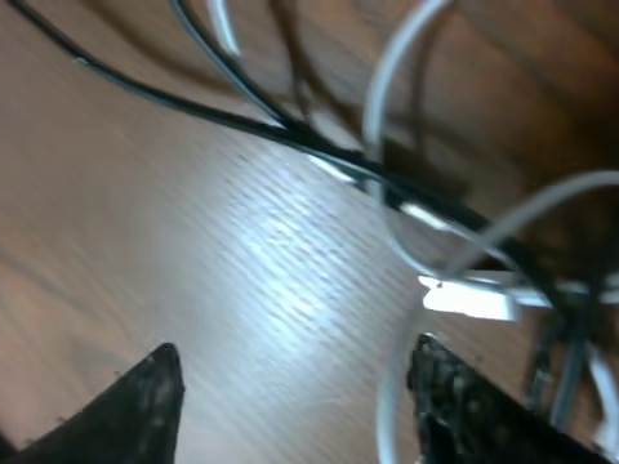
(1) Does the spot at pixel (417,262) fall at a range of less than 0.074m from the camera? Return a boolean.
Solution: false
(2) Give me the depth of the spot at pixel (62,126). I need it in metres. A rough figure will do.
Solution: 0.18
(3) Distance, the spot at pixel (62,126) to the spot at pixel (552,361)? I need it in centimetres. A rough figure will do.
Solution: 21
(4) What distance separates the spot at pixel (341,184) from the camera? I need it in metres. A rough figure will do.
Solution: 0.14
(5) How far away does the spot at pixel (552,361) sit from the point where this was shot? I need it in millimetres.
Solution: 133
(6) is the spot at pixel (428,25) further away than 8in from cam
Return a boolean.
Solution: false
